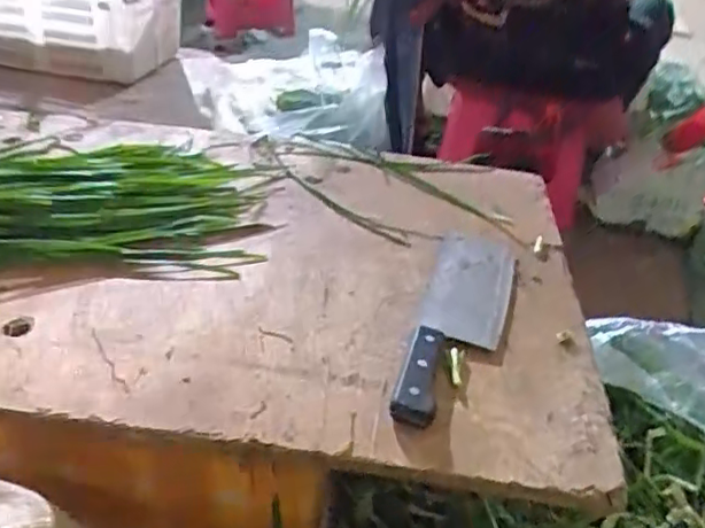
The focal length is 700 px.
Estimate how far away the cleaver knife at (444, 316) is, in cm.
59.7
